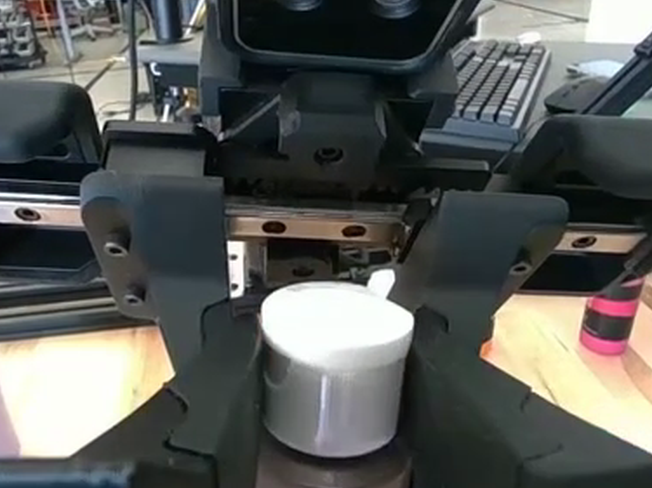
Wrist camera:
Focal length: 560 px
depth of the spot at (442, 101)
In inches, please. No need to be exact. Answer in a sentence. The z-distance from the camera to the spot at (442, 101) is 5 in.
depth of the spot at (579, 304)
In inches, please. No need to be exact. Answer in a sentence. The z-distance from the camera to the spot at (579, 304) is 18 in.
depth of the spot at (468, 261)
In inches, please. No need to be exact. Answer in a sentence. The z-distance from the camera to the spot at (468, 261) is 5 in.
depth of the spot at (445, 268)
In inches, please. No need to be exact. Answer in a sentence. The z-distance from the camera to the spot at (445, 268) is 5 in.
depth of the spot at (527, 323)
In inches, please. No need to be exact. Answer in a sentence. The z-distance from the camera to the spot at (527, 323) is 17 in.
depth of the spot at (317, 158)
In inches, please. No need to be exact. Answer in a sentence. The z-distance from the camera to the spot at (317, 158) is 5 in.
